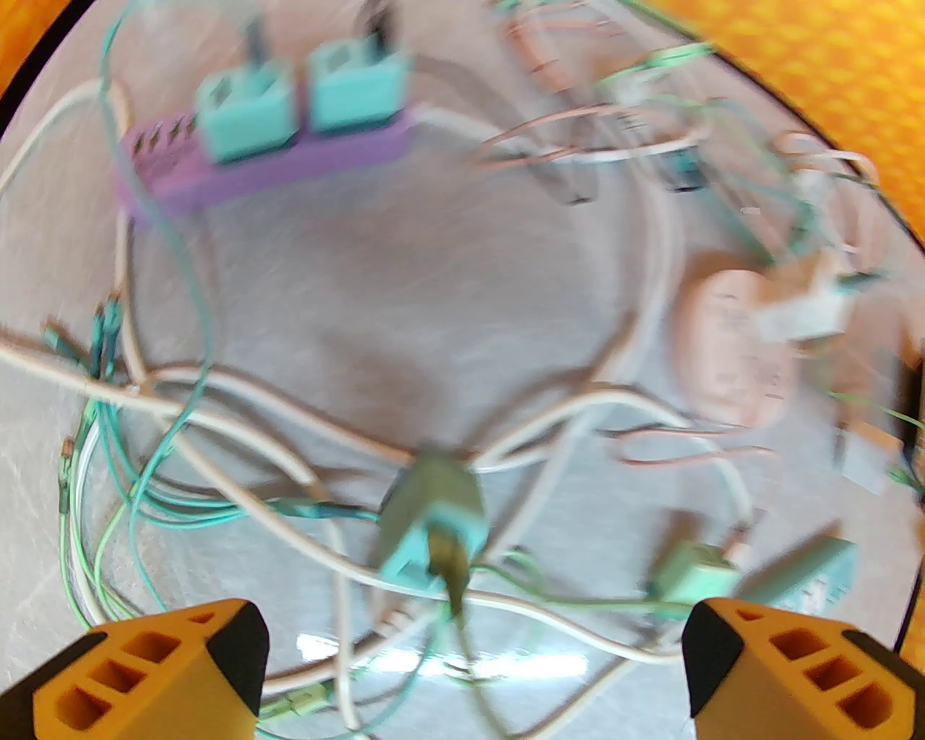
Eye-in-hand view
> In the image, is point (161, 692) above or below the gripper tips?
below
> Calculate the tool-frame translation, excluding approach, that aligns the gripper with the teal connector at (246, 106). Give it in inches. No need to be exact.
left: 3 inches, up: 4 inches
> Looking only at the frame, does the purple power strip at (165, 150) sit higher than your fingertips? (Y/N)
Y
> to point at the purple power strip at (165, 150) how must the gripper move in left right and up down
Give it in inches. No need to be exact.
left: 5 inches, up: 4 inches
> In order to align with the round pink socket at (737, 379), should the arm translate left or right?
right
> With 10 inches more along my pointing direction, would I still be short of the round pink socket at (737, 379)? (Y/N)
N
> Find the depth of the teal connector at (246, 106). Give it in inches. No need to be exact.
6 inches
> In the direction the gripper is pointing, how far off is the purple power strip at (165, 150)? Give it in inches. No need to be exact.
6 inches
